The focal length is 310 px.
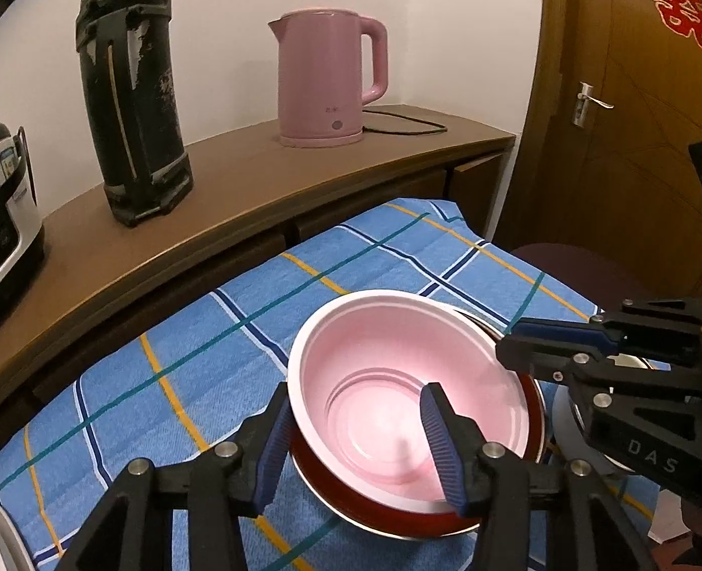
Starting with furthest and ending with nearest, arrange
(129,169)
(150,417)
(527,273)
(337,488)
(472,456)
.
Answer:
(527,273) > (129,169) > (150,417) > (337,488) > (472,456)

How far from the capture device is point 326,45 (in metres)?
0.345

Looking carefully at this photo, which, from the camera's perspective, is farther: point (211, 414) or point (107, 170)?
point (107, 170)

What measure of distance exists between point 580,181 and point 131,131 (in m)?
1.054

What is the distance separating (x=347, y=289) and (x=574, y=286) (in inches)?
19.66

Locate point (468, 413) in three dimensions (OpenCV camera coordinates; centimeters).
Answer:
(6.3, 6.7, 14.6)

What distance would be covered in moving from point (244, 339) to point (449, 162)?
0.473 m

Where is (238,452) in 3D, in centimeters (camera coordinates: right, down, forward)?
(-3.1, 4.5, 7.2)

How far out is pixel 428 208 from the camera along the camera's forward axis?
40.8 cm

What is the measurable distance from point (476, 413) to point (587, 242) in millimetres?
971

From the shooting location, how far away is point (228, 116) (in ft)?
1.820

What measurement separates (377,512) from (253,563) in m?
0.094

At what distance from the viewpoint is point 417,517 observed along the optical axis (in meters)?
0.085

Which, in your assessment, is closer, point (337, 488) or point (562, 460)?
point (337, 488)

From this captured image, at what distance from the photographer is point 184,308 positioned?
0.814 feet

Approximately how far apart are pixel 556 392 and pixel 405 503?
154mm

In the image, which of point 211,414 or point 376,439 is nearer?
point 376,439

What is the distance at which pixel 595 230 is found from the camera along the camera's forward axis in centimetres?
74.4

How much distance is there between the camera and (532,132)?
62.8 cm

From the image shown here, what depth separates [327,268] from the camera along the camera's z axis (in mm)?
284

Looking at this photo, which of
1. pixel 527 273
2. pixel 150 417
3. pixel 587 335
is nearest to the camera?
pixel 587 335

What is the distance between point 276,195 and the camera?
306 millimetres

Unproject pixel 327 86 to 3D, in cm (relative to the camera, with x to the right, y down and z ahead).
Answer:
(-3.5, -29.3, 38.5)
